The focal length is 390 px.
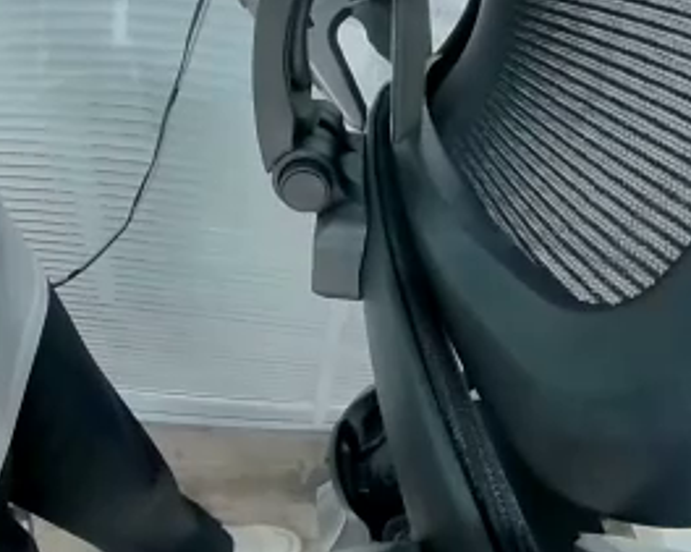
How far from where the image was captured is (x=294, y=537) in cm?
100.7

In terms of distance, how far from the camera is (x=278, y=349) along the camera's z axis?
1.128m

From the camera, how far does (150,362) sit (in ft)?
4.136

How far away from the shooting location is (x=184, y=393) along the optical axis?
128.8 centimetres

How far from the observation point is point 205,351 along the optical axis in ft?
3.954
